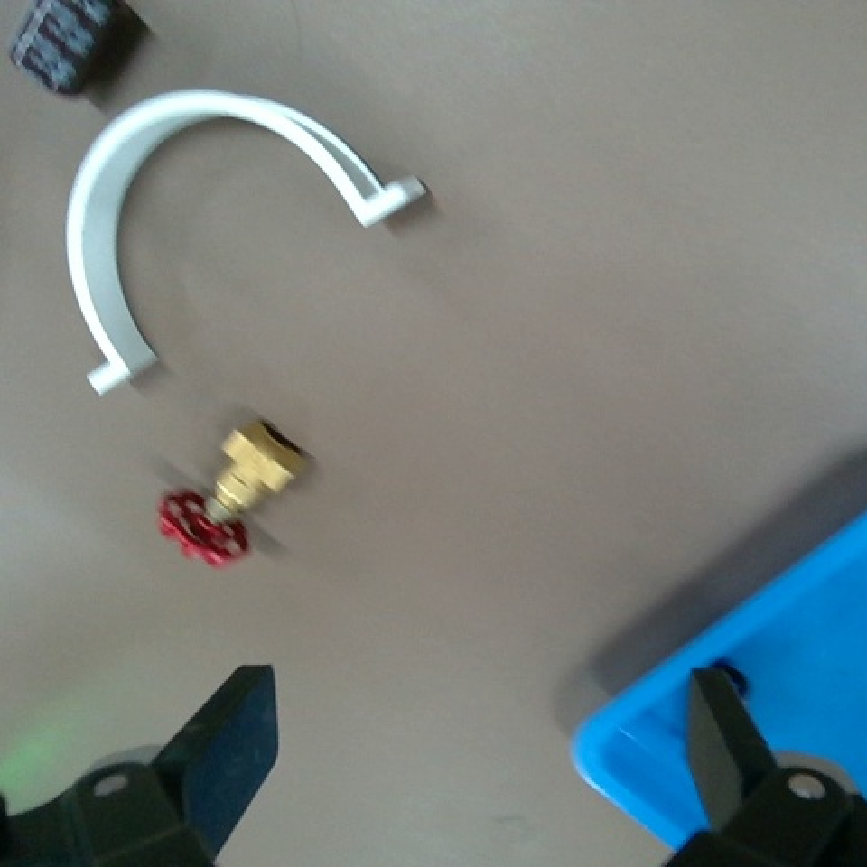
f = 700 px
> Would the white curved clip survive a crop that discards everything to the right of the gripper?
yes
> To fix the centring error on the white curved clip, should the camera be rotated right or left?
left
